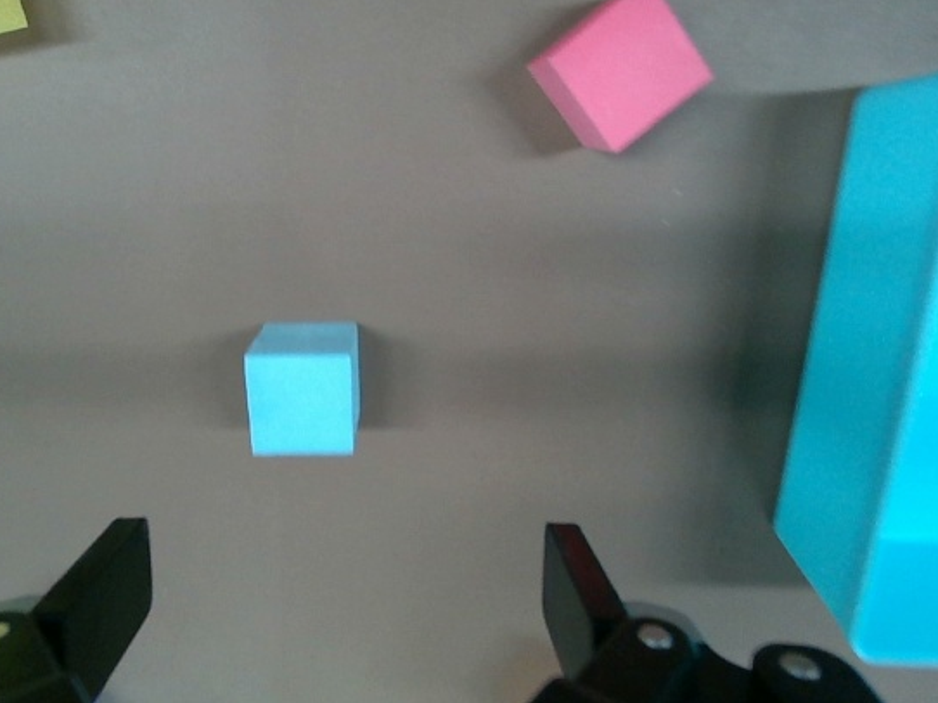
the blue block @ column 860, row 523 left-right relation to gripper = Right
forward distance from the gripper tips along the gripper's pointing direction to the blue block @ column 860, row 523 = 7 inches
